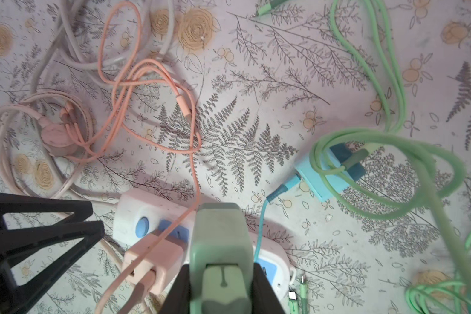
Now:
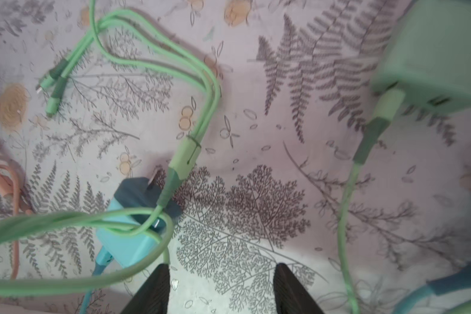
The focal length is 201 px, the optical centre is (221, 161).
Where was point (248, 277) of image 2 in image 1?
[390, 225]
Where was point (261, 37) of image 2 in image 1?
[466, 62]
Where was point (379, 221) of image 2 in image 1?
out of view
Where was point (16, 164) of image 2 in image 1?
[189, 86]
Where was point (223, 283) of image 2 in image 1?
[369, 225]
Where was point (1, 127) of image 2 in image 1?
[178, 45]
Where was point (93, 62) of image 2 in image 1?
[301, 22]
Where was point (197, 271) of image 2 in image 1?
[351, 213]
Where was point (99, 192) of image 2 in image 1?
[277, 135]
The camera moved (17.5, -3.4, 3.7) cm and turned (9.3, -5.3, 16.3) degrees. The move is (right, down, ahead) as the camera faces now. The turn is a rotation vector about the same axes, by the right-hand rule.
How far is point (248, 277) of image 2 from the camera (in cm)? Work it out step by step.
Match in image 1: (390, 225)
Lens distortion: small, but non-square pixels can throw off triangulation
Depth ~ 13.1 cm
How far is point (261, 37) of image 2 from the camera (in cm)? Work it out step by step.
Match in image 1: (466, 62)
Lens distortion: small, but non-square pixels can throw off triangulation
Depth ~ 13.4 cm
